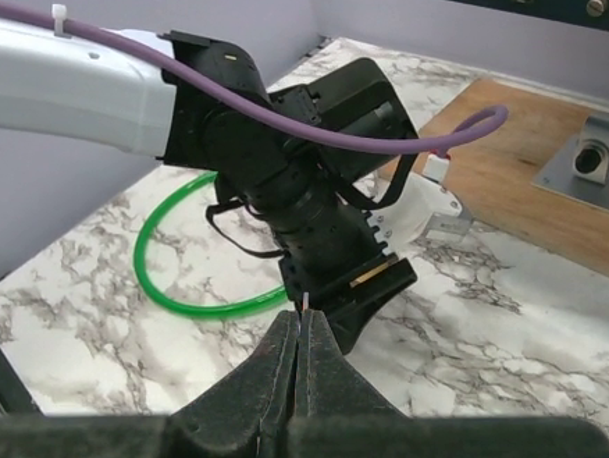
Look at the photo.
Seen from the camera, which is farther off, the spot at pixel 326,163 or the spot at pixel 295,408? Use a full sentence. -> Comparing the spot at pixel 326,163 with the spot at pixel 295,408, the object at greater depth is the spot at pixel 326,163.
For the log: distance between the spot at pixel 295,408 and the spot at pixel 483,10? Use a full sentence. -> A string stretched from the spot at pixel 295,408 to the spot at pixel 483,10 would measure 30.4 in.
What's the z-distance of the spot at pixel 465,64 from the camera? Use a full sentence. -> Measured from the camera, the spot at pixel 465,64 is 32.0 in away.
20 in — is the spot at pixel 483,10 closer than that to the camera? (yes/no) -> no
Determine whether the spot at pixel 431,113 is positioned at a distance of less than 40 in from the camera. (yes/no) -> yes
